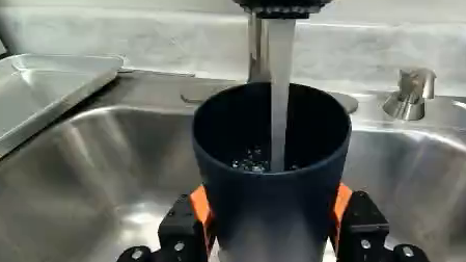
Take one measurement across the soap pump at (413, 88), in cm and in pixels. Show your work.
Real span ≈ 6.9 cm
Edge pixels: (399, 119), (424, 67)
Apparent span = √((424 − 399)² + (119 − 67)²) = 58 px
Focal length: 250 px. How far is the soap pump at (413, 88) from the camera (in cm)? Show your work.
Distance = focal length × real span ÷ apparent span = 250 × 6.9 ÷ 58 = 29.7 cm
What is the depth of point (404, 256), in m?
0.116
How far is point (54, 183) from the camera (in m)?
0.315
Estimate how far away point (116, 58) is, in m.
0.418
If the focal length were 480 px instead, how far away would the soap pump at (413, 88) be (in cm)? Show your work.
Distance = focal length × real span ÷ apparent span = 480 × 6.9 ÷ 58 = 57.1 cm
